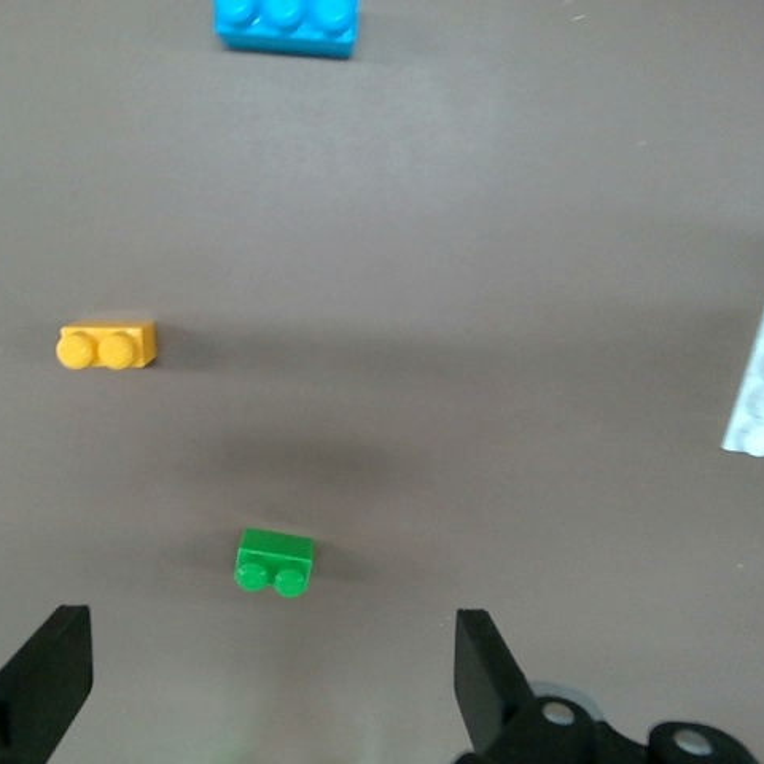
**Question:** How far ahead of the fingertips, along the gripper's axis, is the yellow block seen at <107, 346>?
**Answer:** Roughly 0.302 meters.

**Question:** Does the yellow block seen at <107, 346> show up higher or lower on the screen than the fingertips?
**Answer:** The yellow block seen at <107, 346> is higher in the picture.

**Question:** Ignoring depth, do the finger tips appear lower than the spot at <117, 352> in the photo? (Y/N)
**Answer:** Y.

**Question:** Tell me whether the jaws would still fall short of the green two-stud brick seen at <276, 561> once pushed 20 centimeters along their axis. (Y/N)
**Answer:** Y.

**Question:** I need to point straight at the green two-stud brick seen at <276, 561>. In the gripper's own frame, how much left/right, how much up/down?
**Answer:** Move the gripper 0.023 meters to the left and 0.114 meters down.

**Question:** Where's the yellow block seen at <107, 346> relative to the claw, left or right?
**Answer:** Left!

